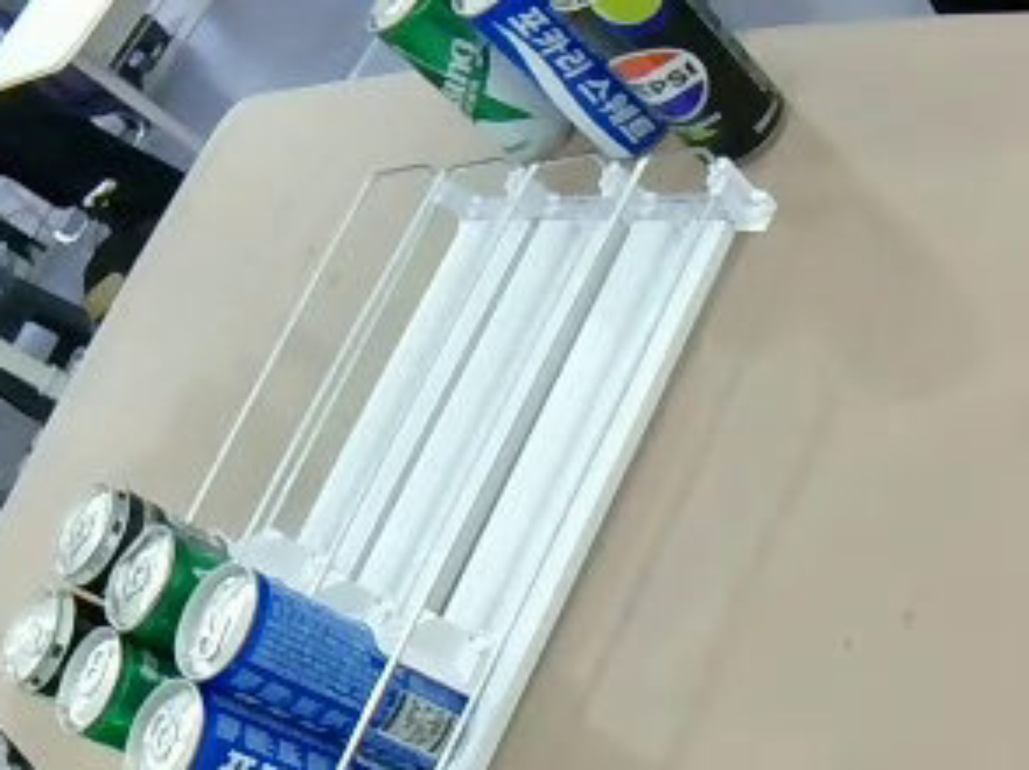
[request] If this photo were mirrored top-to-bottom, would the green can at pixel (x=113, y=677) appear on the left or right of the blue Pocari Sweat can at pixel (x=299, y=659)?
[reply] left
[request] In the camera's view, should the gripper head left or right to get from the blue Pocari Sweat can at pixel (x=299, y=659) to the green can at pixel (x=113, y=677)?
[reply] left
